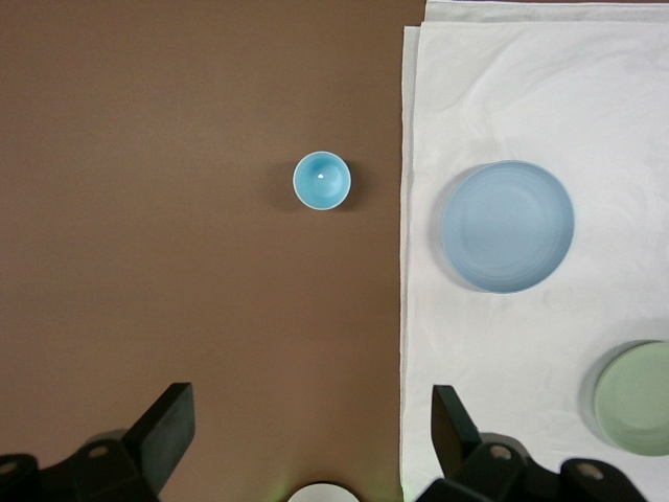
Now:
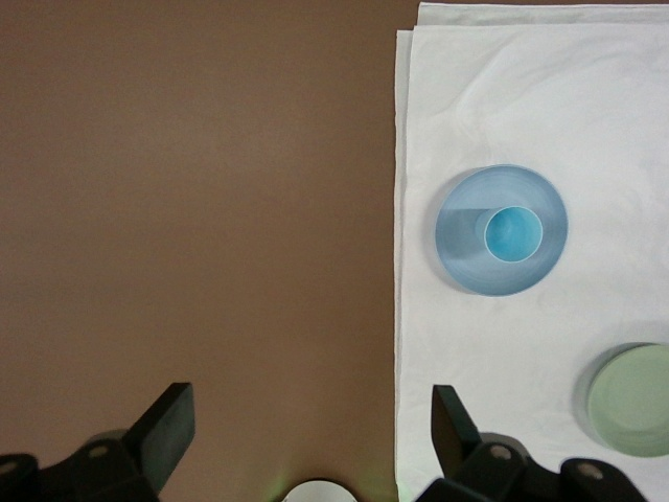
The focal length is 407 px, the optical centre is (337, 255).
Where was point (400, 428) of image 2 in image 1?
[406, 428]
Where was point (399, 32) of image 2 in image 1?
[407, 28]
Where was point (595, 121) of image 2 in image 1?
[600, 118]
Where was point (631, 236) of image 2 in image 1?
[637, 233]
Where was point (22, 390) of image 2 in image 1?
[15, 392]
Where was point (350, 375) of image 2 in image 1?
[355, 375]
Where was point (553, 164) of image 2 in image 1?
[559, 161]
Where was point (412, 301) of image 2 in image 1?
[418, 299]
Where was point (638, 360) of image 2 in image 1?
[644, 358]
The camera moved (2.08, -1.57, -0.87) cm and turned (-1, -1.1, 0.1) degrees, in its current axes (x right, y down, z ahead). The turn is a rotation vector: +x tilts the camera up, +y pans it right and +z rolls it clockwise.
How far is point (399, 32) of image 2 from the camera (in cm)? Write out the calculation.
Match in image 1: (407, 28)
Lens distortion: small
Corrected for the turn = (407, 28) rotated by (1, 1.1, -0.1) degrees = (415, 18)
Parallax in x = 415 - 399 = 16 px
Pixels from centre = 415 - 337 = 78 px
Depth = (focal length × move right - pixels from centre × move ahead) / parallax = (407 × 2.08 - 78 × (-0.87)) / 16 = (846.56 - (-67.86)) / 16 = 914.42 / 16 = 57.2 cm
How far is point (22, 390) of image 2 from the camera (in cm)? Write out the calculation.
Match in image 1: (15, 392)
Lens distortion: small
Corrected for the turn = (15, 392) rotated by (1, 1.1, -0.1) degrees = (30, 383)
Parallax in x = 30 - 22 = 8 px, too small to triangulate
Depth ≈ 70.7 cm
